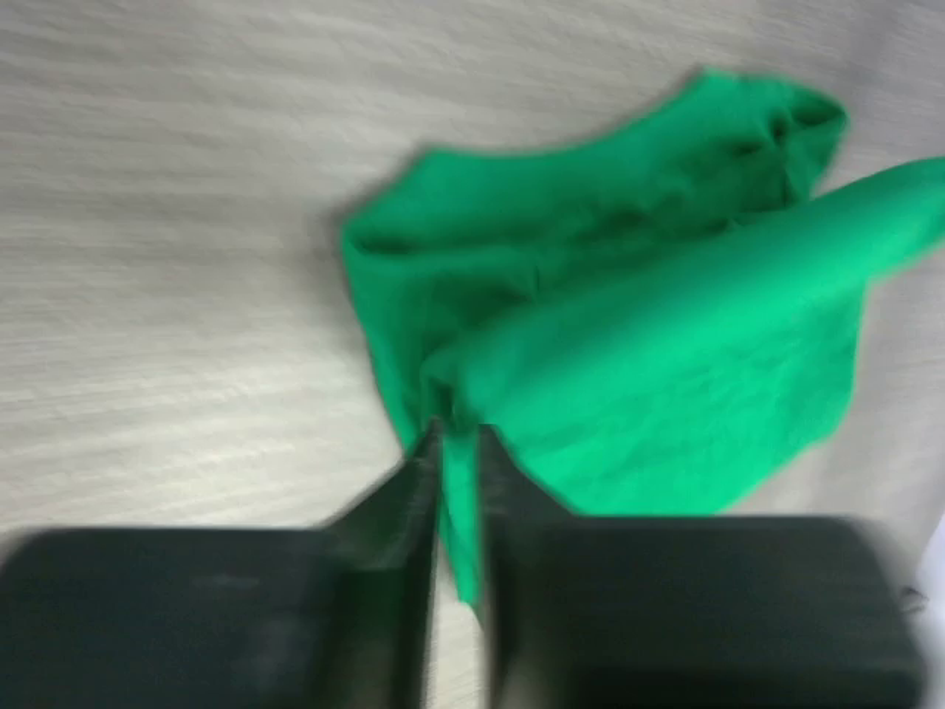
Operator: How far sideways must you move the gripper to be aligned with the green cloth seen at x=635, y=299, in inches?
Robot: 2.2 inches right, roughly.
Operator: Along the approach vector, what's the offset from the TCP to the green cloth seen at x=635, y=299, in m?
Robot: I'd say 0.053 metres.
